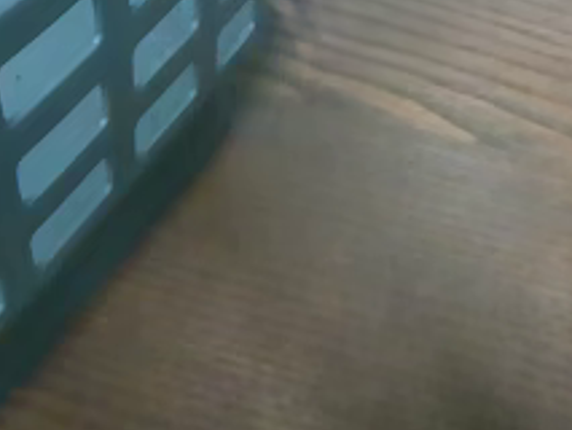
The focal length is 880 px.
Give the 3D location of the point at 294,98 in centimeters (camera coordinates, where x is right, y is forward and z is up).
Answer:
(0.4, 30.3, 3.9)

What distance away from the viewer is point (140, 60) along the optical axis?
0.692 feet

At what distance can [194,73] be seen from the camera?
0.240 metres

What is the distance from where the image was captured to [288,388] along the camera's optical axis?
23.3 centimetres

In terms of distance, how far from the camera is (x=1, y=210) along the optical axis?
7.04 inches

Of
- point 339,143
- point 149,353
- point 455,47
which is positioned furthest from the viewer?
point 455,47

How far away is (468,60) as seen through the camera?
315 mm

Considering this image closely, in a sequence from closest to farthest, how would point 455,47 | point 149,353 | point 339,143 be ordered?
point 149,353
point 339,143
point 455,47

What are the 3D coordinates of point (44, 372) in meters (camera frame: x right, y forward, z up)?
(-0.059, 0.240, -0.040)

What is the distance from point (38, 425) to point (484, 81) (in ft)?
0.590

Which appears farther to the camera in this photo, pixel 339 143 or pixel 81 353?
pixel 339 143

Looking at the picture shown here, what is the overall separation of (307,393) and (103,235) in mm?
65

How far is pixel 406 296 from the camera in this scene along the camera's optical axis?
24.9cm

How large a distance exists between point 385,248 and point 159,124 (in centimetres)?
7.4

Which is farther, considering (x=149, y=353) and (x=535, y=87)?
(x=535, y=87)

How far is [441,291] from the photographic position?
0.821 ft

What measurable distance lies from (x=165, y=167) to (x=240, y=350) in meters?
0.054

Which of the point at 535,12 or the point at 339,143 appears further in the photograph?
the point at 535,12

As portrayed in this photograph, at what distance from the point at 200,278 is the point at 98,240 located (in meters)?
0.034

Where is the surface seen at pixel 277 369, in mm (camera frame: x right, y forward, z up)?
(-1, 237, -41)

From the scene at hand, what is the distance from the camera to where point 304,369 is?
23.6 cm

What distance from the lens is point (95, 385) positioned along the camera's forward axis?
0.237 meters

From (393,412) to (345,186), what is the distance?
0.260 ft
